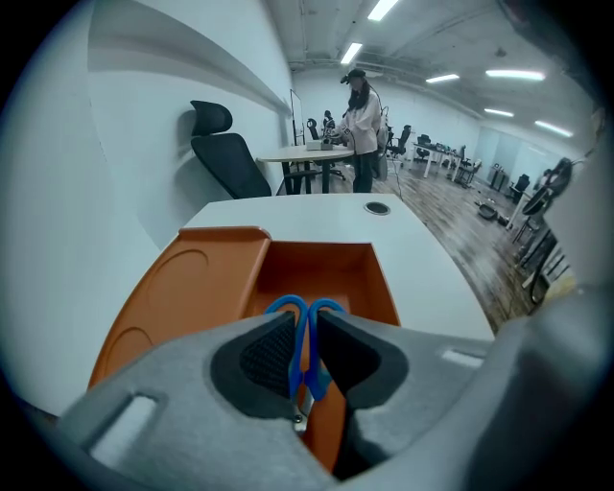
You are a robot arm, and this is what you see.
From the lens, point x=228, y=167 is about 615 mm away.
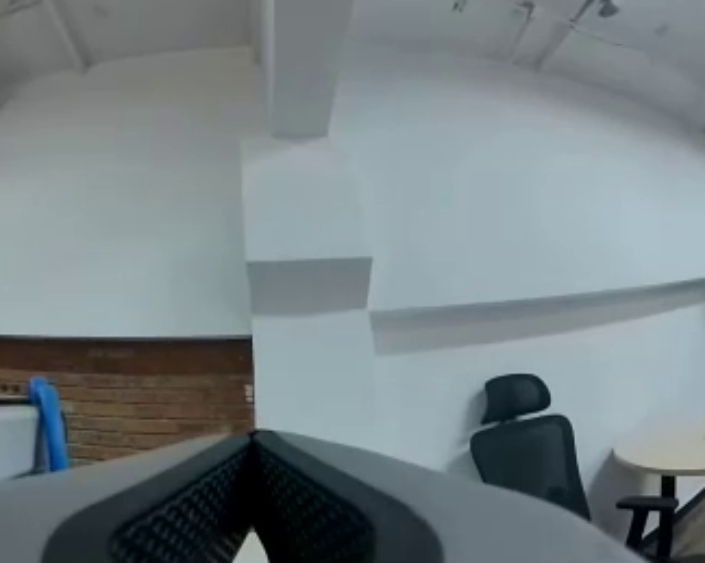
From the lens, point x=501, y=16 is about 1669 mm away.
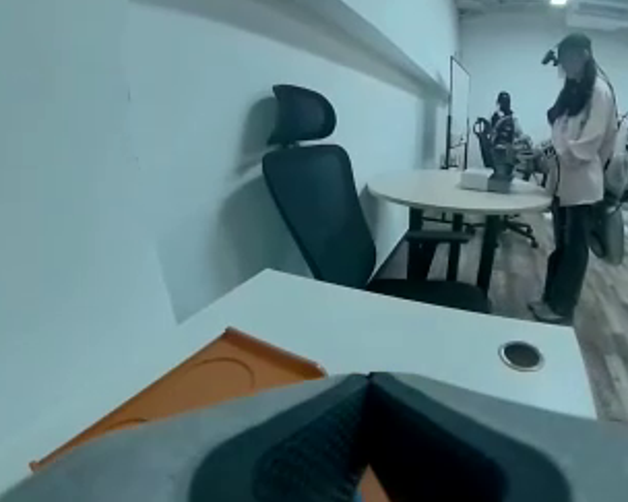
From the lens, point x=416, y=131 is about 2646 mm away.
